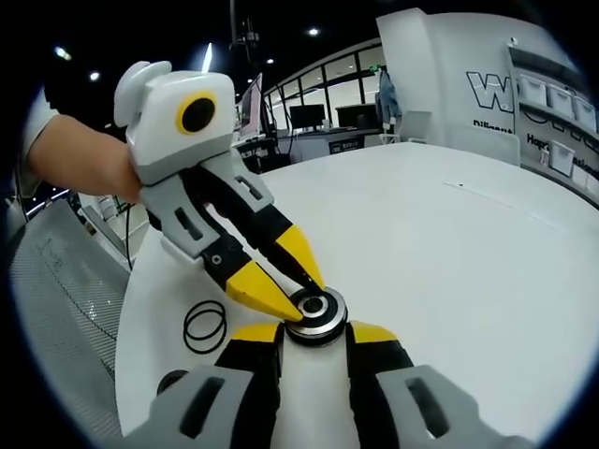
1. Is the surface at <211, 303> set back farther from the camera than the metal wheel at <318, 311>?
yep
2. How far away does the surface at <244, 304> sit from the point where this was shot? [cm] Roughly is fine. Write numbers in words.
ten centimetres
3. What is the distance between the camera and the surface at <356, 179>? [cm] Roughly is fine. Write numbers in words.
forty centimetres
4. How far into the scene is the surface at <412, 350>, counting from the camera? [cm] Roughly is fine. Write numbers in words.
nine centimetres
5. Estimate the camera's range to the surface at <202, 248>. [cm] Roughly is fine. Write numbers in words.
ten centimetres
6. How far is the surface at <194, 167> from where the picture was taken? [cm] Roughly is fine. Write numbers in words.
eleven centimetres
